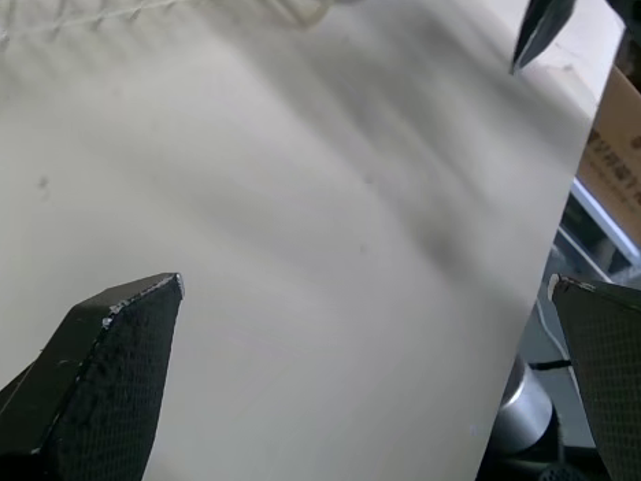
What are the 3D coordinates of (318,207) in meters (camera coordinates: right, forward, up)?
(-0.001, 0.191, 0.012)

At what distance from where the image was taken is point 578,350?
0.300ft

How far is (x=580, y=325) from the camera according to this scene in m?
0.092

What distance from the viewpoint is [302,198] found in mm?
189

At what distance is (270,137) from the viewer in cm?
19.4

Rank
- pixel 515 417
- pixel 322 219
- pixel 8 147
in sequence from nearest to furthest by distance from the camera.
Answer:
1. pixel 8 147
2. pixel 322 219
3. pixel 515 417

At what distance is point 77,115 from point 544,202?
0.241 meters

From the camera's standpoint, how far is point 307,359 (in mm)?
158

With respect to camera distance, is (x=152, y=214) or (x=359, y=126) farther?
(x=359, y=126)

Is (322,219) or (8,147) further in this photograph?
(322,219)

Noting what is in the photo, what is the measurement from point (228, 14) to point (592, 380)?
7.31 inches

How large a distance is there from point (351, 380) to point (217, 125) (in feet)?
0.310

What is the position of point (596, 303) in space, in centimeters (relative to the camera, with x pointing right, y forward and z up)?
(4.5, 8.6, -1.0)

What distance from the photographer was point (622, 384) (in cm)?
7.8

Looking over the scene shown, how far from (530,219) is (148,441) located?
24.1 cm

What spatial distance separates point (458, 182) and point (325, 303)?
11.2 centimetres

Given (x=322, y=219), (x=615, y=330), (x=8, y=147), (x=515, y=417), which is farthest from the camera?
(x=515, y=417)

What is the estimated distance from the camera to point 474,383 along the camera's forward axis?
7.76 inches

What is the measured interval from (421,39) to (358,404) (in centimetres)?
21.4

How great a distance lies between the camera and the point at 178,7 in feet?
0.648

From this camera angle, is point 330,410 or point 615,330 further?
point 330,410

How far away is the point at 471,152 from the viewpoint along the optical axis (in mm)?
273

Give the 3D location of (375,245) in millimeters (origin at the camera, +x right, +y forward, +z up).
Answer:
(20, 200, -2)
